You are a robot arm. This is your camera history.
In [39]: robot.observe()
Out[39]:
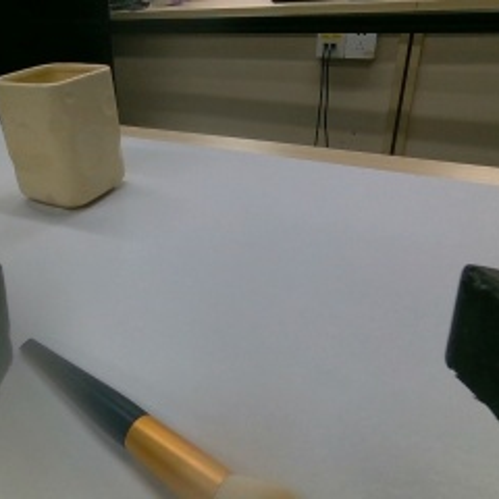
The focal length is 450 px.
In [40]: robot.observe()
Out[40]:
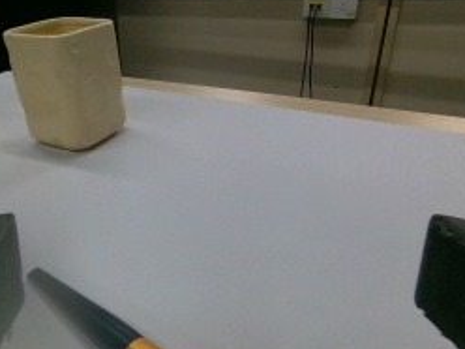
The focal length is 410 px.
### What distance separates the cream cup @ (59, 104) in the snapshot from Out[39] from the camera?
34.7 cm

